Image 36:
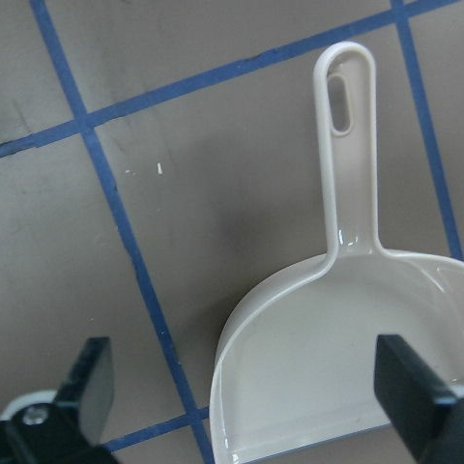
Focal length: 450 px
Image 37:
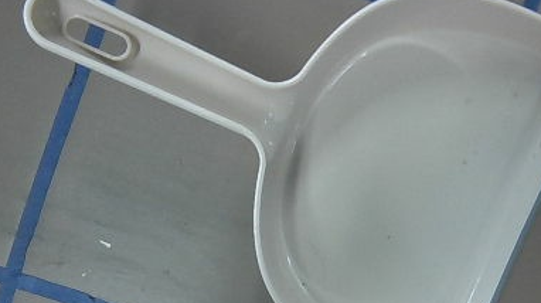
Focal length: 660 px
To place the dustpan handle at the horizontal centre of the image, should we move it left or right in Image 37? right
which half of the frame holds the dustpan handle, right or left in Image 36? right
